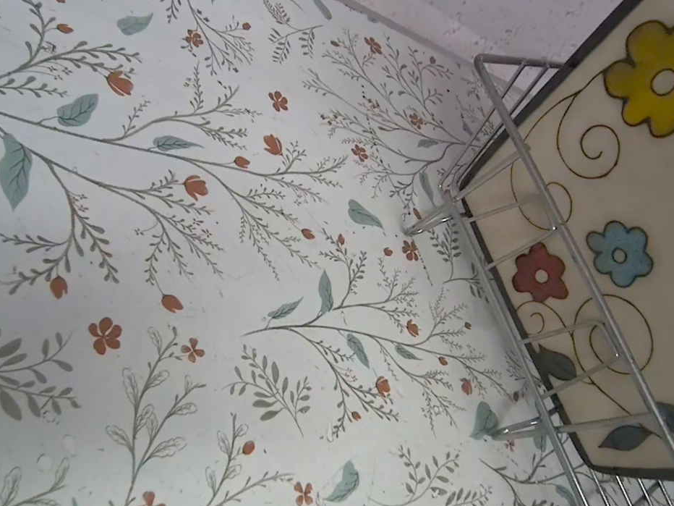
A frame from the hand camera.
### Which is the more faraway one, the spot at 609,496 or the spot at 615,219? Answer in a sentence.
The spot at 609,496 sits farther back.

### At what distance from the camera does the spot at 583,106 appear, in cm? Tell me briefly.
Somewhere near 29.6 centimetres.

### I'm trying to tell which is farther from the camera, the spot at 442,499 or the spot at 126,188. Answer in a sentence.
The spot at 442,499 is the farther one.

